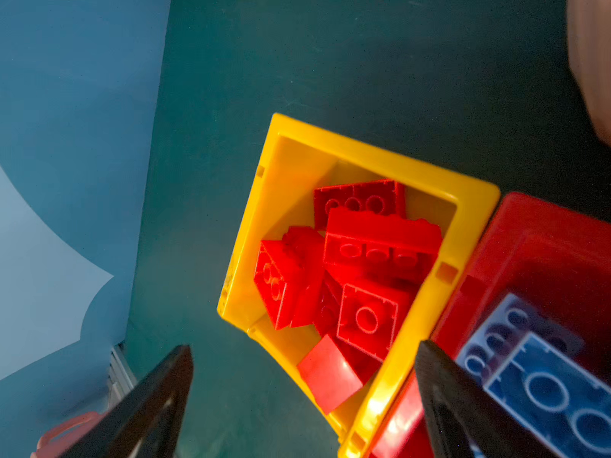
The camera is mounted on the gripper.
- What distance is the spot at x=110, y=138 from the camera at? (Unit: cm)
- 38.5 cm
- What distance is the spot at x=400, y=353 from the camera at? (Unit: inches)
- 4.6 in
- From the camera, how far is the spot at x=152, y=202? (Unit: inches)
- 16.1 in
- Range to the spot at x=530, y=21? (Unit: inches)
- 5.5 in
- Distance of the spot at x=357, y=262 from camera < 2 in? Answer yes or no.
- no
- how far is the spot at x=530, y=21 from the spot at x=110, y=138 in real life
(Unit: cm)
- 49.8 cm
